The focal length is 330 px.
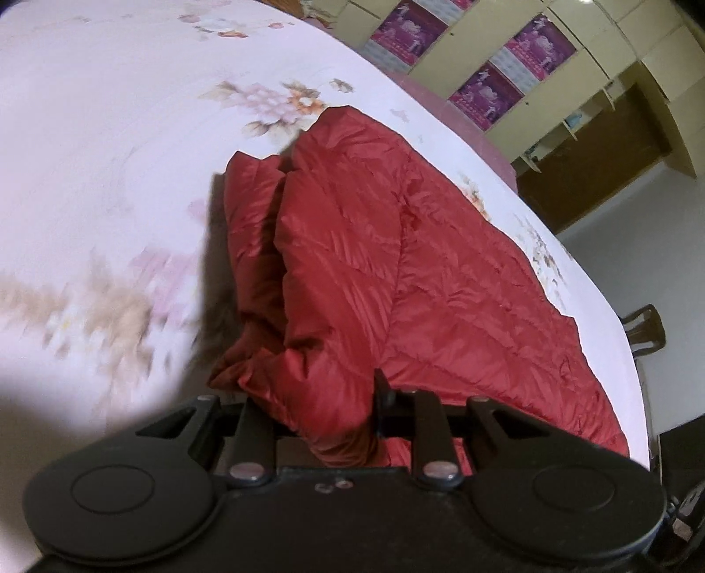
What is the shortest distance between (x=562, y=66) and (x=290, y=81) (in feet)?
7.76

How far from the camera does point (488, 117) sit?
77.76 inches

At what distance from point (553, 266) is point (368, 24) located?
2.14m

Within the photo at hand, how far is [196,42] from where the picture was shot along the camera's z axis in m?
0.28

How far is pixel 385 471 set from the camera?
6.3 cm

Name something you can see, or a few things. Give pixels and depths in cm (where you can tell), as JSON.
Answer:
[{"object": "red padded coat", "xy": [395, 263]}, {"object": "flowered bed sheet", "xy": [110, 133], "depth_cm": 17.0}]

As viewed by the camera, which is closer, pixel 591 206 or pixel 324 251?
pixel 324 251

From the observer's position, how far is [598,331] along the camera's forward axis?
0.62m

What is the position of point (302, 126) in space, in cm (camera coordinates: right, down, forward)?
(-4.5, -18.0, 30.2)

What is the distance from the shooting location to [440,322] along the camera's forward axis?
208mm

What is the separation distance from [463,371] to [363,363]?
0.10m

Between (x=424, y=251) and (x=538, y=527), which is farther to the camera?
(x=424, y=251)

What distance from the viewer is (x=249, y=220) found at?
163mm

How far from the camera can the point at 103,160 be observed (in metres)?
0.16

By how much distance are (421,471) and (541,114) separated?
265.0 centimetres

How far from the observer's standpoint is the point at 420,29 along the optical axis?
1615 millimetres

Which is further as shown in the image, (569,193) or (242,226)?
(569,193)

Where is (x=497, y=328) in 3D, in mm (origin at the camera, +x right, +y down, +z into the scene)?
(122, 21, 246)
